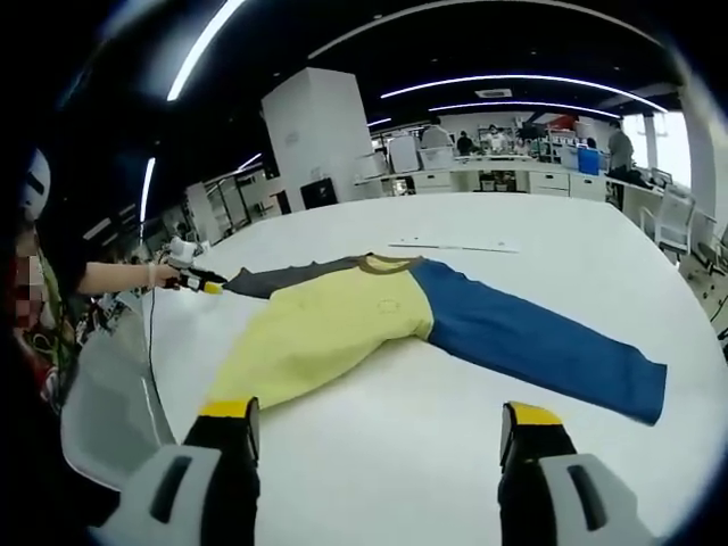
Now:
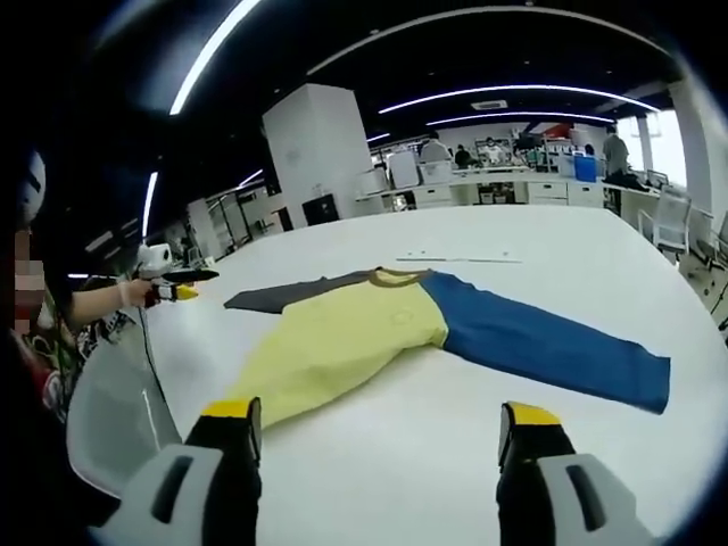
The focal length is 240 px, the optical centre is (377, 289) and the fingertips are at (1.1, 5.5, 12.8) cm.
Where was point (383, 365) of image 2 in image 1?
[365, 356]
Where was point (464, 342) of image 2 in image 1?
[450, 336]
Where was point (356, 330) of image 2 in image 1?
[342, 318]
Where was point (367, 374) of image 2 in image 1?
[350, 365]
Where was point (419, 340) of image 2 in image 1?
[403, 331]
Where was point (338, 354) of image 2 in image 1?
[320, 343]
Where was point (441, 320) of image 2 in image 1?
[428, 310]
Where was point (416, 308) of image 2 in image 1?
[404, 297]
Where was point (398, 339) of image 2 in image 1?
[383, 329]
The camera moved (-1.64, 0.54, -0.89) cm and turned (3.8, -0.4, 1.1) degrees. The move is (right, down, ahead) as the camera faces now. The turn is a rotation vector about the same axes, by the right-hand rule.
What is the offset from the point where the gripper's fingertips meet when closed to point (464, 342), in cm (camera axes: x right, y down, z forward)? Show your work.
Match in image 1: (450, 336)
Lens distortion: too large to triangulate
Depth by eye ~ 26.6 cm
Right of the camera ~ 10.3 cm
Down from the camera ~ 6.3 cm
Offset = (right, down, depth) - fingertips = (10.3, 6.3, 26.6) - (1.1, 5.5, 12.8) = (9.2, 0.8, 13.8) cm
Between the fingers? no
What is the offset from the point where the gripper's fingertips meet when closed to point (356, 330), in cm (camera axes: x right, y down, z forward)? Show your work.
Match in image 1: (342, 318)
Lens distortion: small
Corrected for the turn = (342, 318) rotated by (-3.8, 0.4, -1.1) degrees = (344, 335)
Shift in x = 344 - 356 = -12 px
Pixels from centre = 344 - 377 = -33 px
Depth = (focal length * move right - pixels from centre * move ahead) / shift = (240 * (-1.64) - (-33) * (-0.89)) / (-12) = (-393.6 - 29.37) / (-12) = -422.97 / (-12) = 35.2 cm
Right of the camera = (x - centre x) * depth / focal length = (356 - 377) * 35.2 / 240 = -3.1 cm
Down from the camera = (y - centre y) * depth / focal length = (330 - 289) * 35.2 / 240 = 6.0 cm
Offset = (right, down, depth) - fingertips = (-3.1, 6.0, 35.2) - (1.1, 5.5, 12.8) = (-4.2, 0.5, 22.4) cm
Between the fingers? no
